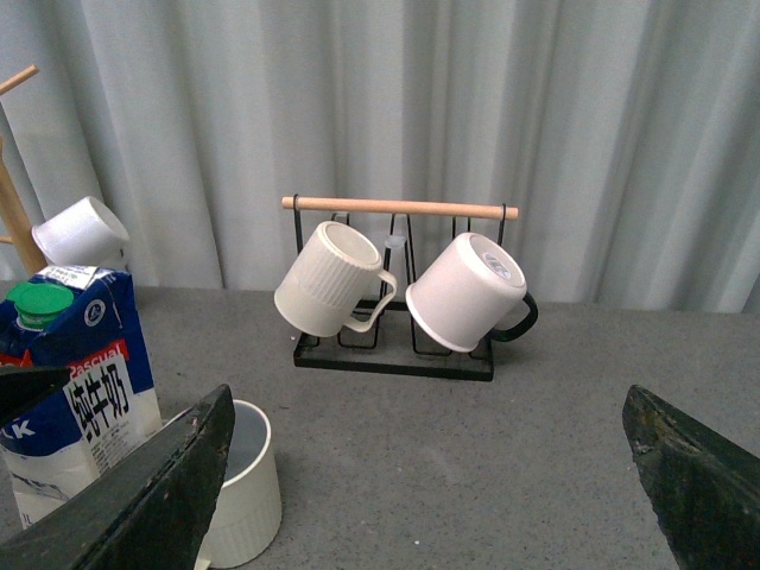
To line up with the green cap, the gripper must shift left.
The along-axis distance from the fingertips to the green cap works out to 6 inches.
